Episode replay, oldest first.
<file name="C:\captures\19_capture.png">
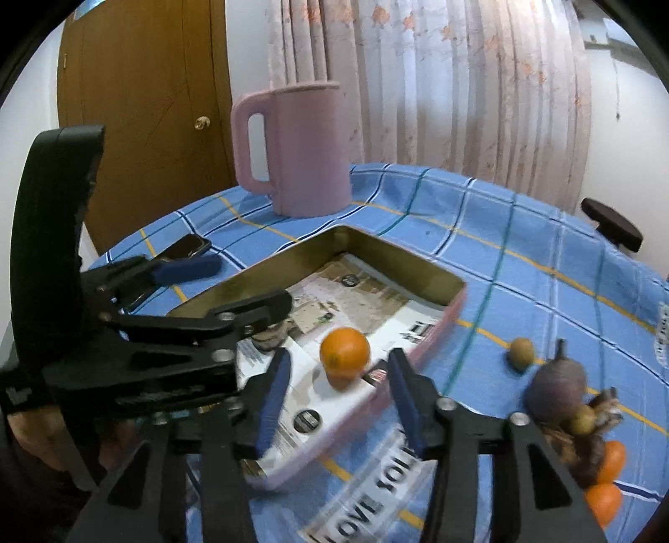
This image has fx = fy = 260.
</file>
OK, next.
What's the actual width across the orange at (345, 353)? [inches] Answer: 1.2
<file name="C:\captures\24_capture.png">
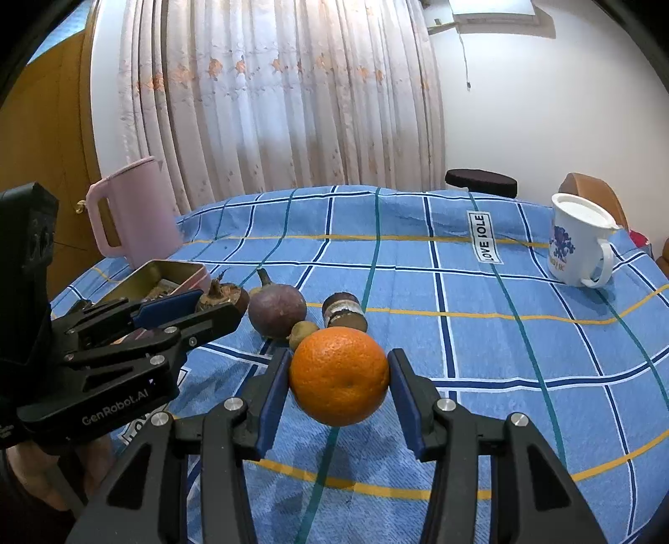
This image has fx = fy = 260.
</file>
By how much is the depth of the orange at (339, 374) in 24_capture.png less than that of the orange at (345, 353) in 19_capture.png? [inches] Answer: 1.9
